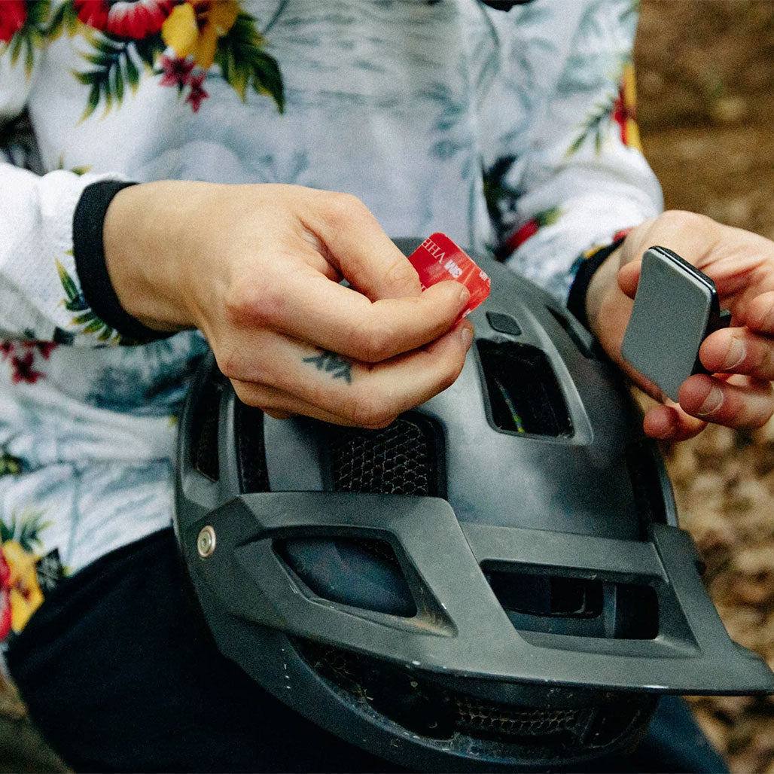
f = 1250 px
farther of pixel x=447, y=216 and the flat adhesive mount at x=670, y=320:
pixel x=447, y=216
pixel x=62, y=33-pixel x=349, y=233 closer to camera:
pixel x=349, y=233
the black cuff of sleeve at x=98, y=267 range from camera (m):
0.553
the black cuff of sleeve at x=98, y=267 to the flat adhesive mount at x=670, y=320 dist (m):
0.250
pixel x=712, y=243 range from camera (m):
0.578
